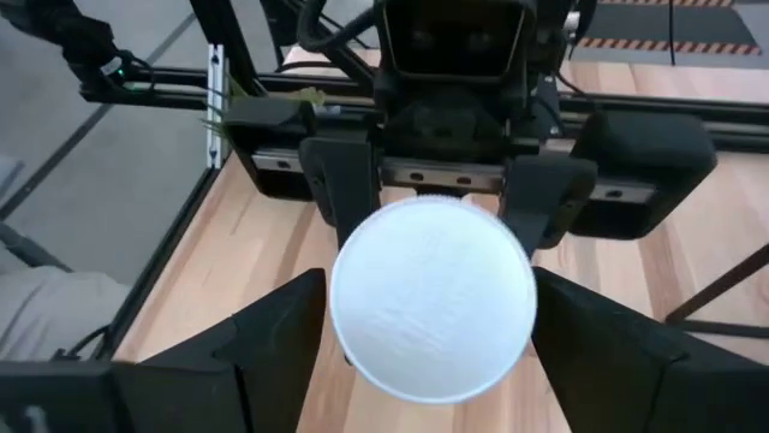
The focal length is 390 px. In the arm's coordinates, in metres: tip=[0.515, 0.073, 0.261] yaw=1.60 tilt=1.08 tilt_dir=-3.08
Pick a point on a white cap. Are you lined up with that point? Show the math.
White cap: pixel (434, 286)
Spot straight below the gripper: (427, 285)
Offset right in the image: about 0.000 m
Offset up in the image: about -0.014 m
Image right, in the arm's axes = (cos(yaw), sin(yaw)) = (cos(1.60), sin(1.60)) = (-0.029, 1.000)
Image up, in the arm's axes = (-sin(yaw), cos(yaw)) = (-1.000, -0.029)
Move = offset right * image right + offset up * image up = 0.000 * (-0.029, 1.000) + (-0.014) * (-1.000, -0.029) = (0.014, 0.000) m
Target = tip + move = (0.515, 0.073) + (0.014, 0.000) = (0.529, 0.073) m
Length of the move = sqrt(0.014^2 + 0.000^2) = 0.014 m
Lined up (within 0.02 m)? 0.014 < 0.02, so yes
